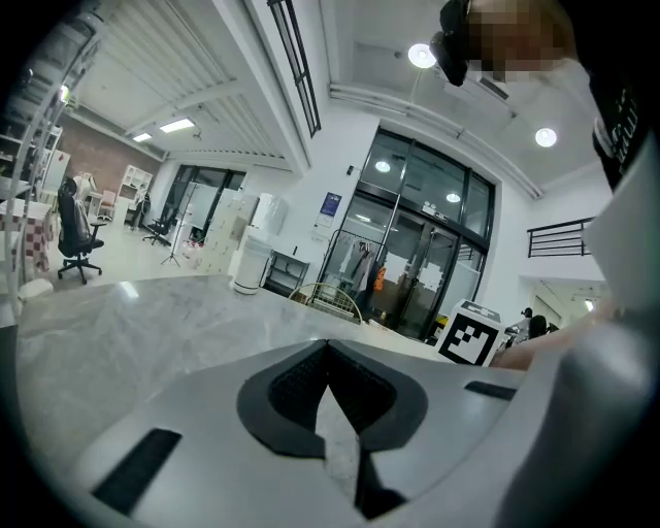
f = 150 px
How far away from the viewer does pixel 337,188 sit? From where the picture was taken, pixel 337,188 is about 9.2 feet away.
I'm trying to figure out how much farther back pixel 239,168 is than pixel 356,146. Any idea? Behind pixel 356,146, at a greater camera distance, sits pixel 239,168, by 1.5 feet.
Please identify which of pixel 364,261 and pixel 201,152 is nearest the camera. Checking pixel 364,261 against pixel 201,152, the one with less depth is pixel 364,261.
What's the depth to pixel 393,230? The distance from the camera to pixel 393,230 is 9.9 feet.
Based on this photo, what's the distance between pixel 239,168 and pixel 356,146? From pixel 239,168 to pixel 356,146 it is 9.2 feet.
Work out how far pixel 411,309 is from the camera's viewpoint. Pixel 411,309 has a depth from the camera of 9.7 feet.
